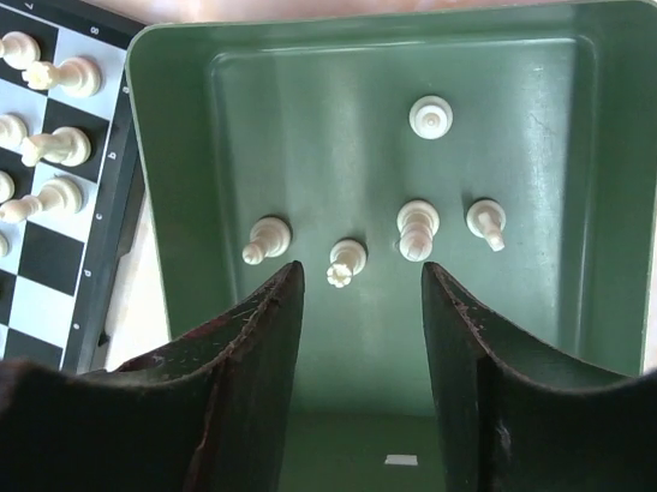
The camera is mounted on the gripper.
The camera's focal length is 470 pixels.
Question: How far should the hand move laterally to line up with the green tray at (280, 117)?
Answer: Left 1.6 inches.

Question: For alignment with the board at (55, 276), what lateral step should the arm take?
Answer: Left 6.2 inches.

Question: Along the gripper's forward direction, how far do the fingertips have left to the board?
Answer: 1.8 inches.

